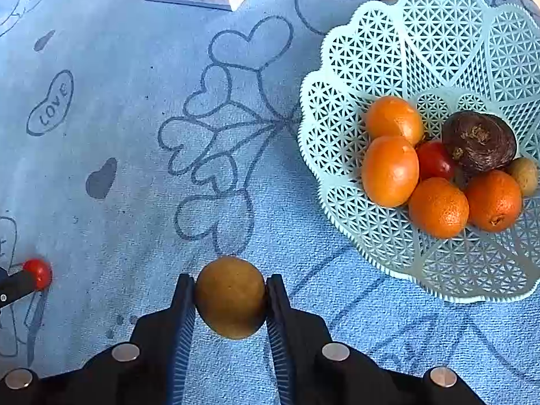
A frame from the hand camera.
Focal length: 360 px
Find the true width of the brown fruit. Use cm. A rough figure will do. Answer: 2 cm
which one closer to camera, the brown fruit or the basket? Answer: The brown fruit
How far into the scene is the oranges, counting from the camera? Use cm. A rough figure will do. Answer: 18 cm
